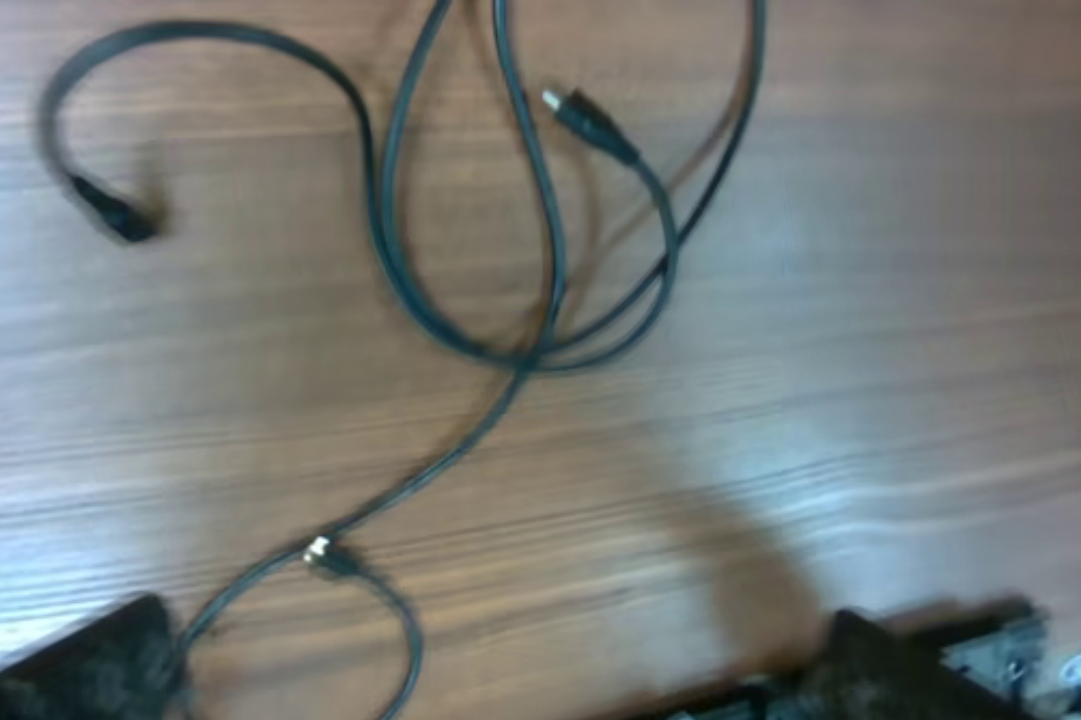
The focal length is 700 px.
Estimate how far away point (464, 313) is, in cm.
34.8
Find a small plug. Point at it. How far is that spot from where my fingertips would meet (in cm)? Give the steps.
Where the fingertips would meet: pixel (500, 637), depth ≈ 9.5 cm
Small plug: pixel (580, 115), depth ≈ 32.2 cm
Forward = object depth - fingertip depth = 32.2 - 9.5 = 22.7 cm
Right of the fingertips ≈ 3.4 cm
Down from the fingertips ≈ -16.1 cm
Distance = sqrt(forward^2 + right^2 + down^2) = sqrt(22.7^2 + 3.4^2 + (-16.1)^2) = 28.0 cm
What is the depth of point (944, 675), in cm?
7.3
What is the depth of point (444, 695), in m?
0.40
